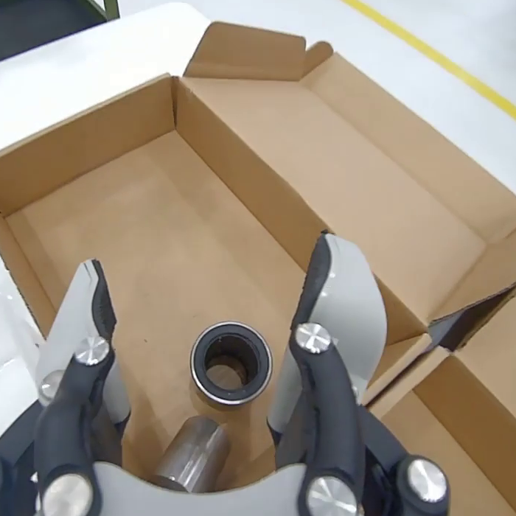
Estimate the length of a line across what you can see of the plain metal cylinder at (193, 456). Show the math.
Physical size ~ 3.8 cm
Endpoints: (169, 444), (221, 470)
Size in pixels = sqrt((221 - 169)**2 + (470 - 444)**2) = 58 px
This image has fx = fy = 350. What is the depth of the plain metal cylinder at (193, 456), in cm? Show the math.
Depth = focal length * physical size / size in pixels = 350 * 3.8 / 58 = 22.9 cm
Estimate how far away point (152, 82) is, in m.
0.330
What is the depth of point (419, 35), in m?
1.586
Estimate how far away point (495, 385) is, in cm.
21.8
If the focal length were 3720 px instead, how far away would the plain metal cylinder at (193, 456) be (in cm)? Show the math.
Depth = focal length * physical size / size in pixels = 3720 * 3.8 / 58 = 243.7 cm
